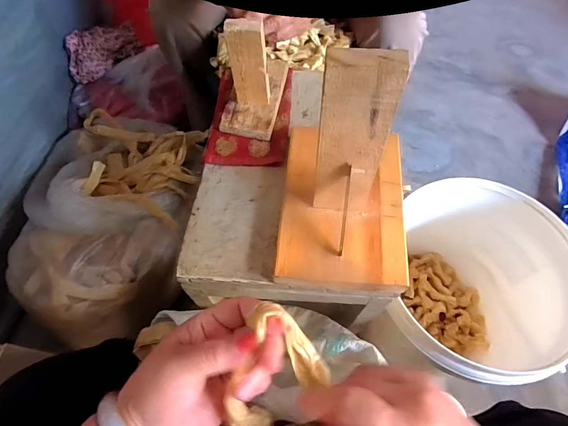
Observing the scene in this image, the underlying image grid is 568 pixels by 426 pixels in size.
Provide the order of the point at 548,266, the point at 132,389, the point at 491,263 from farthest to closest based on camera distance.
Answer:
the point at 491,263, the point at 548,266, the point at 132,389

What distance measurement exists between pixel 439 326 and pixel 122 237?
0.648 meters

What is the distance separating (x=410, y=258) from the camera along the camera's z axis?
82.6 centimetres

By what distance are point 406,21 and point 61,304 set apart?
2.591ft

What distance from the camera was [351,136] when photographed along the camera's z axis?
301 millimetres

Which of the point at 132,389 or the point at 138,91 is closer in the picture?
the point at 132,389

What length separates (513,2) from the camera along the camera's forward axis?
1362 millimetres

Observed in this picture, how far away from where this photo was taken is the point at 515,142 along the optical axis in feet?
3.421

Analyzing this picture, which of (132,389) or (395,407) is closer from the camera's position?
(395,407)

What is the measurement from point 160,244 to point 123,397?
1.436ft

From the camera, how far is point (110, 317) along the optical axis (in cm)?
65.4

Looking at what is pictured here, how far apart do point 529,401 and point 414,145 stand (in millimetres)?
672

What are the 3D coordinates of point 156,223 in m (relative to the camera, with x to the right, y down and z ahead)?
(-0.240, 0.019, 0.664)

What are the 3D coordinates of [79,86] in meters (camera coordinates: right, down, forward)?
(-0.569, -0.352, 0.981)

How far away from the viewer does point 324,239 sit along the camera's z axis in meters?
0.383

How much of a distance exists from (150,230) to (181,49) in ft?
1.265

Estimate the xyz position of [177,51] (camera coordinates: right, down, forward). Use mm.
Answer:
(-225, -339, 742)

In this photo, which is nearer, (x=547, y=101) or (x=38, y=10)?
(x=38, y=10)

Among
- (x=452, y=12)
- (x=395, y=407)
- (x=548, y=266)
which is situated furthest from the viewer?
(x=452, y=12)

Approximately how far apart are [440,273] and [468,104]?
647 millimetres

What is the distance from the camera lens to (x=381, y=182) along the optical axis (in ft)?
1.395

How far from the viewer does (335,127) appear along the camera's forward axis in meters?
0.293

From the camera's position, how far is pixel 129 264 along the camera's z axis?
2.080 feet
